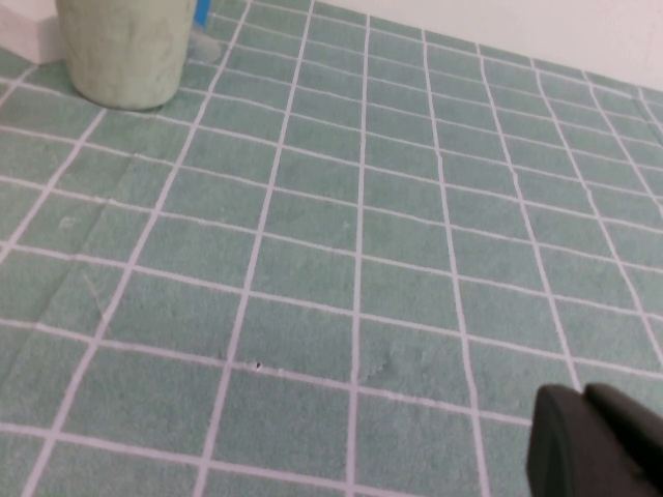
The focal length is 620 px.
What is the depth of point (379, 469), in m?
0.217
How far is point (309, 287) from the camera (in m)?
0.277
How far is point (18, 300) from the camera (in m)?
0.235
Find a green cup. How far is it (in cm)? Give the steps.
Pixel: (125, 53)
Endpoints: (65, 54), (185, 54)
Size in pixels = 185 - 65 = 120 px
Physical size ≈ 6.2 cm
Distance from the camera = focal length * physical size / size in pixels = 620 * 6.2 / 120 = 32.0 cm
